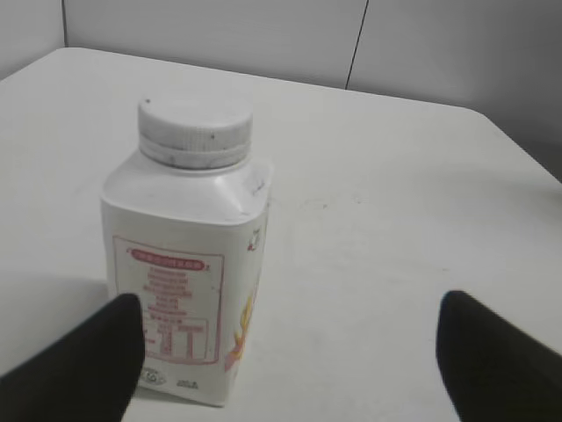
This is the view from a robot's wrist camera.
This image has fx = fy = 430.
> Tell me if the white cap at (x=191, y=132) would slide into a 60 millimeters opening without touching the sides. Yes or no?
yes
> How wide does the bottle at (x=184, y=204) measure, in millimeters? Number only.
58
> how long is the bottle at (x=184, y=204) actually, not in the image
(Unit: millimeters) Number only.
125
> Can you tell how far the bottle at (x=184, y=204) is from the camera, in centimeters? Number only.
14.4
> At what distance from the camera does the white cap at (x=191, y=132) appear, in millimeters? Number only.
140
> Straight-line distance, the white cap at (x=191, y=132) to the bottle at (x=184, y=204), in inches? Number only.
0.9
